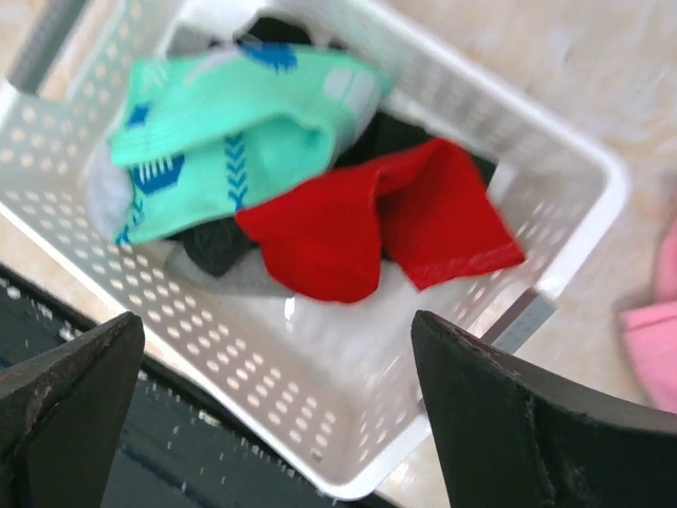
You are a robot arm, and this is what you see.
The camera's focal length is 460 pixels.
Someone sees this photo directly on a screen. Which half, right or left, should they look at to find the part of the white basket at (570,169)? right
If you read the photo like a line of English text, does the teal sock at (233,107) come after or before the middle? before
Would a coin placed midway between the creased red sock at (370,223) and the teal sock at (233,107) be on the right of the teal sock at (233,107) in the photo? yes
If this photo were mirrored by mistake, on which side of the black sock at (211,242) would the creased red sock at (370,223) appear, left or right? left
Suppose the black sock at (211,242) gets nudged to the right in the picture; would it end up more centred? yes
